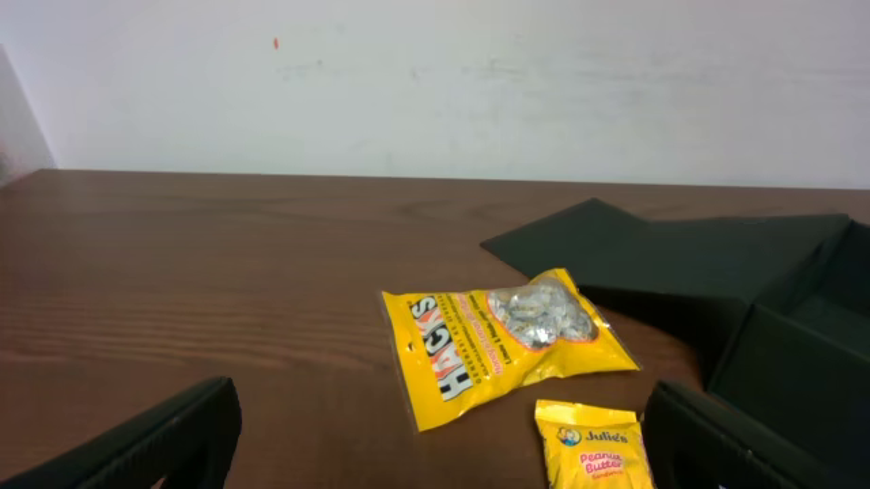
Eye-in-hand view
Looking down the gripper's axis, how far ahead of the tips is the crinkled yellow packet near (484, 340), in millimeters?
172 mm
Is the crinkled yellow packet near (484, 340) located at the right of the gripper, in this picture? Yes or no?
yes
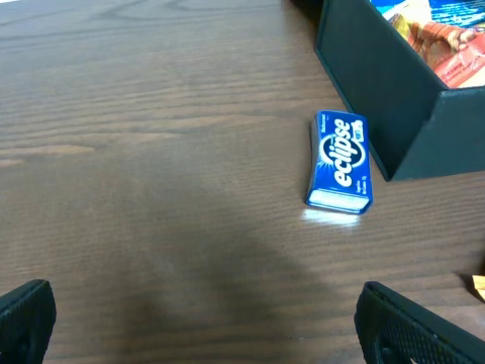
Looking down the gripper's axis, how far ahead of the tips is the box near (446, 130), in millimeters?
120 mm
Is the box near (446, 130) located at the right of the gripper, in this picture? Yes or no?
yes
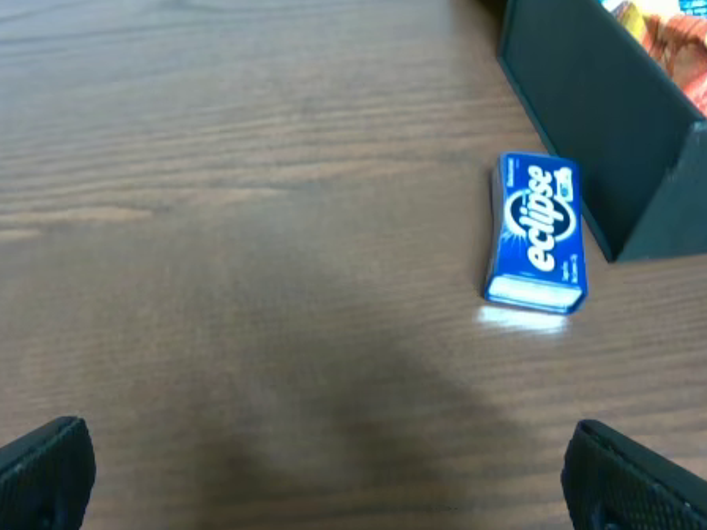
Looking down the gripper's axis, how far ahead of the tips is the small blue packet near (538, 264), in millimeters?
121 mm
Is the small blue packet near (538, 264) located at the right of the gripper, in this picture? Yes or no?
yes
